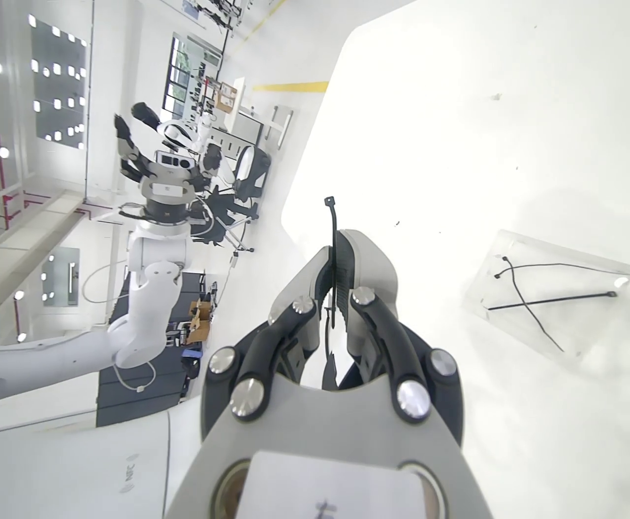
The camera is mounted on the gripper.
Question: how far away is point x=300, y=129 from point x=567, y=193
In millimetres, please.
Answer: Just about 2630 millimetres.

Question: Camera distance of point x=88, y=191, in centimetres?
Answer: About 531.1 centimetres.

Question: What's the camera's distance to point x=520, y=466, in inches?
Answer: Around 8.3 inches.

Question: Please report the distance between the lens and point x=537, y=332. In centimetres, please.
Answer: 21.7 centimetres from the camera.

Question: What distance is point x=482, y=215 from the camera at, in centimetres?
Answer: Looks like 27.1 centimetres.

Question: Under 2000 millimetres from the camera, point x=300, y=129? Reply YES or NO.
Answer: NO

